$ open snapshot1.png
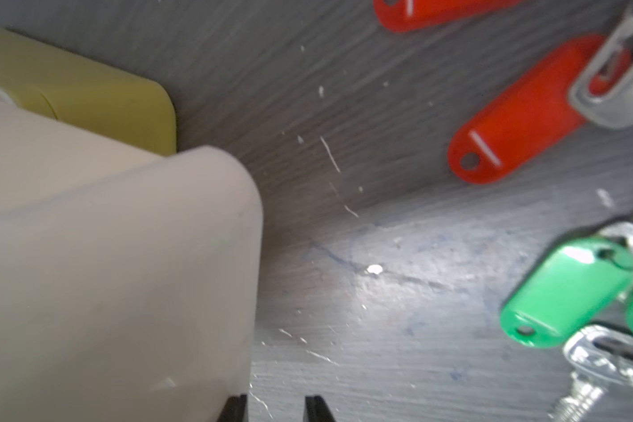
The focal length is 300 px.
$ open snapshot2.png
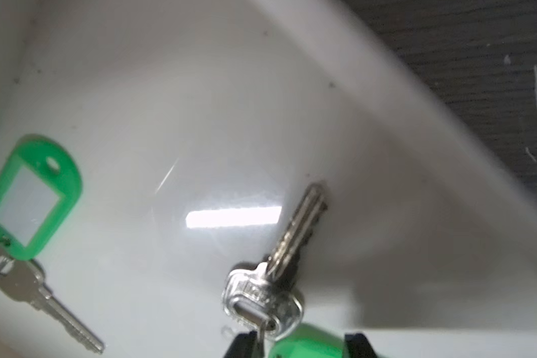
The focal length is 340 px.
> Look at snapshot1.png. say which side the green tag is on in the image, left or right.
Right.
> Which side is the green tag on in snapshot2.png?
Left.
